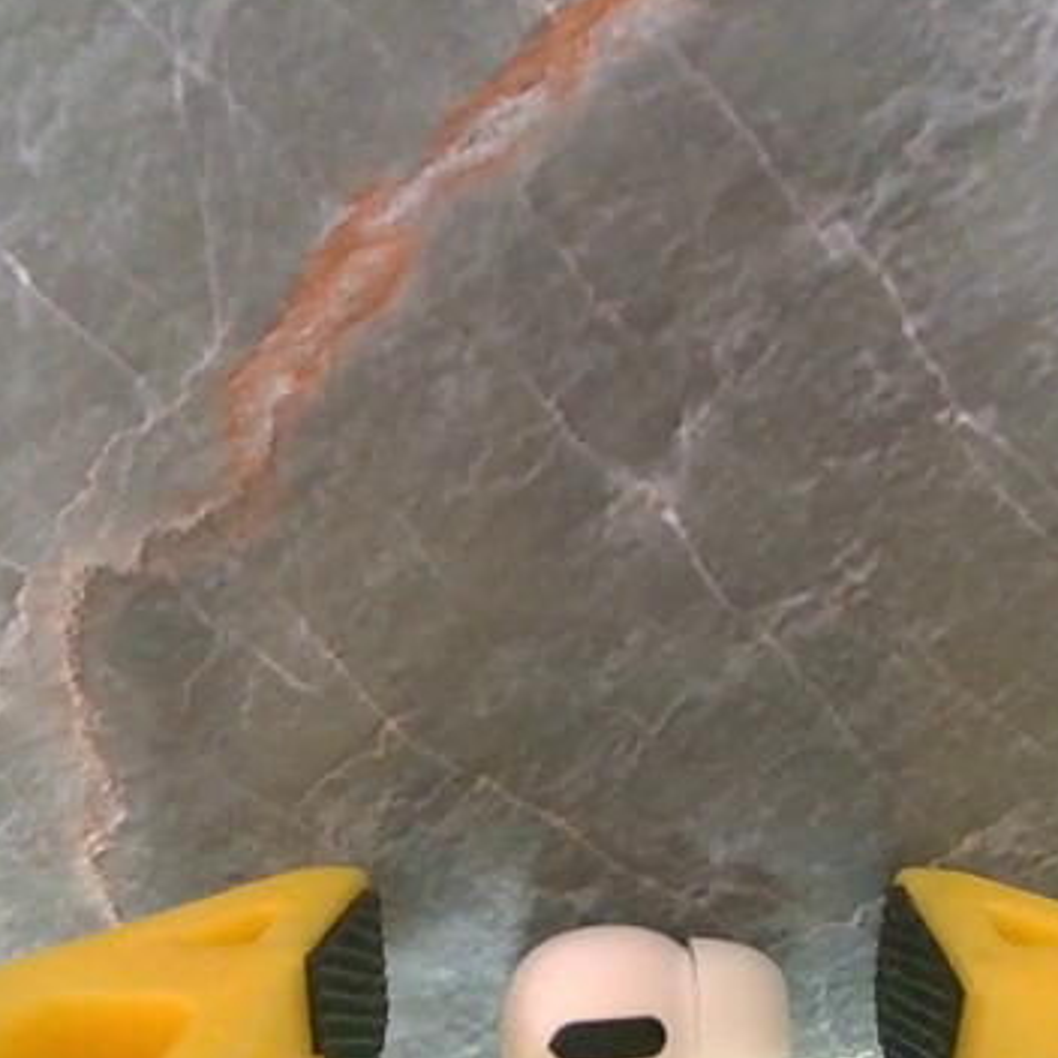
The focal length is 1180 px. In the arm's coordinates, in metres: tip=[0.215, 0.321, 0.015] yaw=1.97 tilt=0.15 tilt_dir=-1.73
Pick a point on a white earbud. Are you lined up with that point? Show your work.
White earbud: at (635, 1032)
Where the gripper would land: (629, 922)
Gap right in the image: about 0.002 m
Gap up in the image: about -0.001 m
Image right, in the arm's axes = (cos(yaw), sin(yaw)) = (cos(1.97), sin(1.97)) = (-0.389, 0.921)
Image up, in the arm's axes = (-sin(yaw), cos(yaw)) = (-0.921, -0.389)
Move = gap right * image right + gap up * image up = 0.002 * (-0.389, 0.921) + (-0.001) * (-0.921, -0.389) = (0.000, 0.002) m
New position = tip + move = (0.215, 0.321) + (0.000, 0.002) = (0.215, 0.323) m
Distance to move = sqrt(0.000^2 + 0.002^2) = 0.002 m
Lined up (within 0.02 m)? 0.002 < 0.02, so yes
